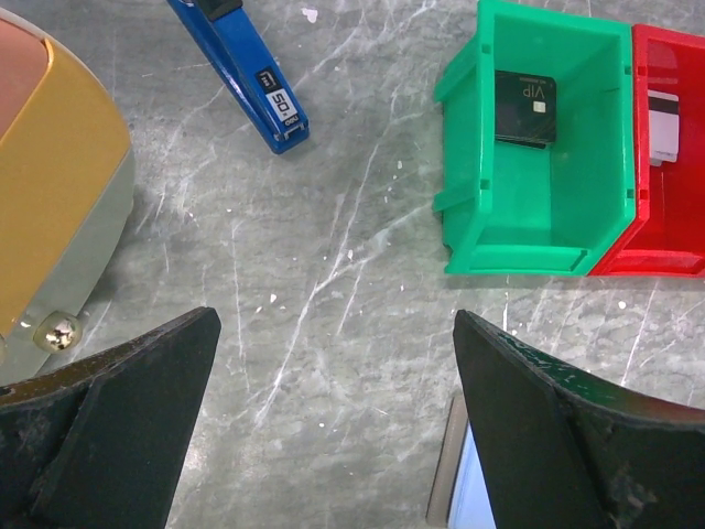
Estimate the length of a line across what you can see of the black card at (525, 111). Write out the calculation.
True span ≈ 5.9 cm
Edge pixels: (525, 144), (526, 74)
Span in the image = √((526 - 525)² + (144 - 74)²) = 70 px
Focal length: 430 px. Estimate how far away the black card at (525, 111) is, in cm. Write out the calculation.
Distance from the camera = focal length · true span / span in the image = 430 · 5.9 / 70 = 36.2 cm
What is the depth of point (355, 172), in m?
0.34
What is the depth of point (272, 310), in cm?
32.0
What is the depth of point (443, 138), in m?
0.35
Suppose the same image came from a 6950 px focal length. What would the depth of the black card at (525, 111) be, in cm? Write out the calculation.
Distance from the camera = focal length · true span / span in the image = 6950 · 5.9 / 70 = 585.8 cm
